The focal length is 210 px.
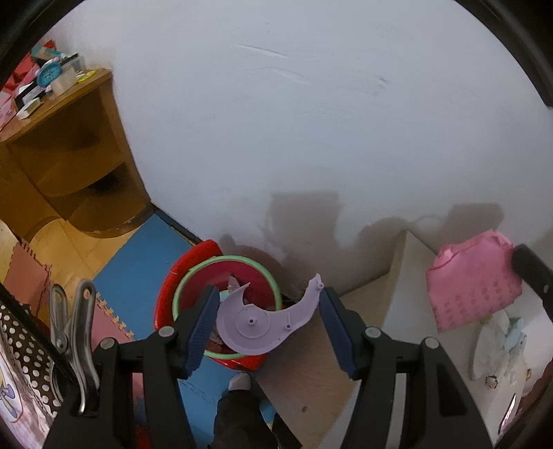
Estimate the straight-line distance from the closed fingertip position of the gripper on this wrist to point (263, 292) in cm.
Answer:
47.1

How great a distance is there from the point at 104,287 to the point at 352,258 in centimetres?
108.9

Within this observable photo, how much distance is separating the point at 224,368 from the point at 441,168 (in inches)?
38.10

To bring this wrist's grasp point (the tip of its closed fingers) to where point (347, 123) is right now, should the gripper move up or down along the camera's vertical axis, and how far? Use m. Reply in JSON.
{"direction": "up", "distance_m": 0.178}

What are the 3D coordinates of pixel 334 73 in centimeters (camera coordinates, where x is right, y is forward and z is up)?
(7.6, 18.7, 19.0)

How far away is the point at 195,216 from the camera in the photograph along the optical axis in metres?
0.742

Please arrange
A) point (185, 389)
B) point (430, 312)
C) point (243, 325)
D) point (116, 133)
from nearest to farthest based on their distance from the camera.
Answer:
point (243, 325) < point (430, 312) < point (116, 133) < point (185, 389)

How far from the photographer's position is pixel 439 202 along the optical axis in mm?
227

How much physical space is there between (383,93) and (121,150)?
0.817 m

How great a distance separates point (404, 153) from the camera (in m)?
0.215

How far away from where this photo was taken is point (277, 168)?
0.363 metres

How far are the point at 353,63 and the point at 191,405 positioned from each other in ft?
3.762

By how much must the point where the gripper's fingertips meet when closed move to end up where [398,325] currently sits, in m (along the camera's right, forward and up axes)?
(0.167, 0.087, -0.082)

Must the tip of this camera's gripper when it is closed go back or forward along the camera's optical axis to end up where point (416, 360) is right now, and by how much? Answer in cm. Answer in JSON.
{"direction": "back", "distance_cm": 7.2}

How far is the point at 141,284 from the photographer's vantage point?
859mm

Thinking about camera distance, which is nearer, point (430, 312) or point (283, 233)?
point (430, 312)

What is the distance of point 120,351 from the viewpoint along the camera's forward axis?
62mm

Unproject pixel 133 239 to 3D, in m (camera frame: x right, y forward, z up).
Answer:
(-0.710, 0.940, -0.026)

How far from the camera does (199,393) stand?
69.2 cm

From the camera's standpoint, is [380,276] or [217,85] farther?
[380,276]

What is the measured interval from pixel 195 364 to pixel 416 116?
0.964 feet

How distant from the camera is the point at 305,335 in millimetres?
609

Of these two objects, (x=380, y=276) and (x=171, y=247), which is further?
(x=171, y=247)

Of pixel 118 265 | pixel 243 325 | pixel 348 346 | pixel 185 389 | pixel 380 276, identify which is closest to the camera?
pixel 348 346

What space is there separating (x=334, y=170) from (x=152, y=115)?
0.461m

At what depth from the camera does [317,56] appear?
0.585 feet

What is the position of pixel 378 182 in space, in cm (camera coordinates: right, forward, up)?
(15.8, 27.2, 7.6)
